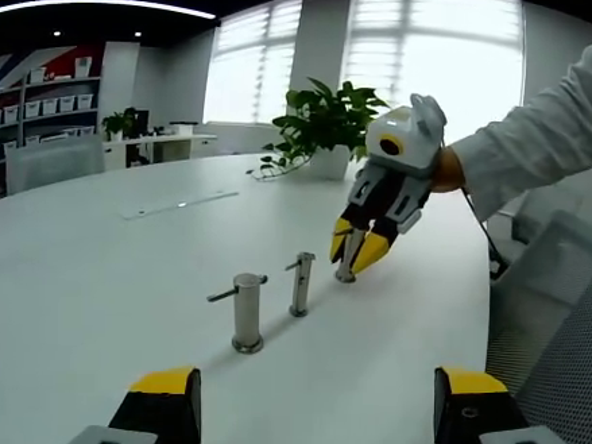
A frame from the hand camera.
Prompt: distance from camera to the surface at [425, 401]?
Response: 0.168 meters.

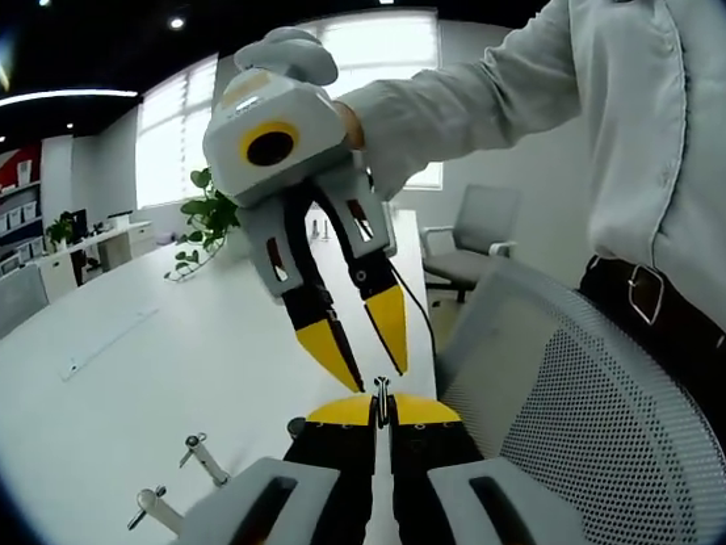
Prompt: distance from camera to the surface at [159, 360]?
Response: 0.329 meters.

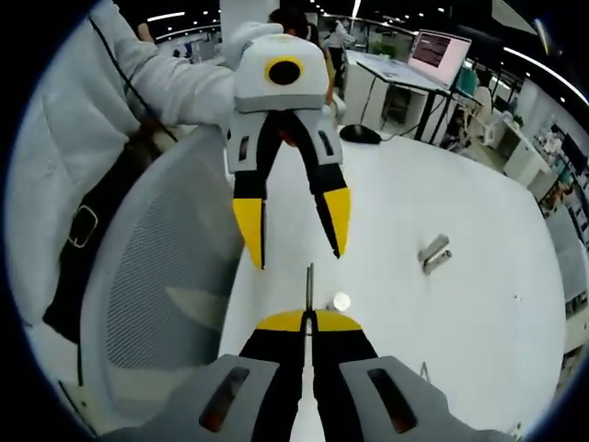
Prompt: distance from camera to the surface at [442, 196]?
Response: 0.358 meters.

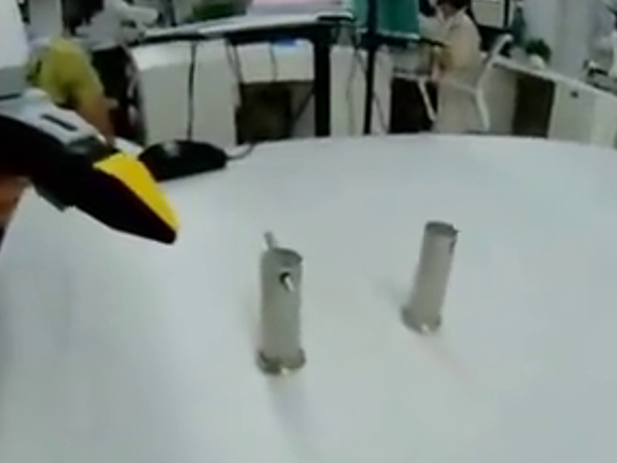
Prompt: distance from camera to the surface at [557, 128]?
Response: 3.058 meters.

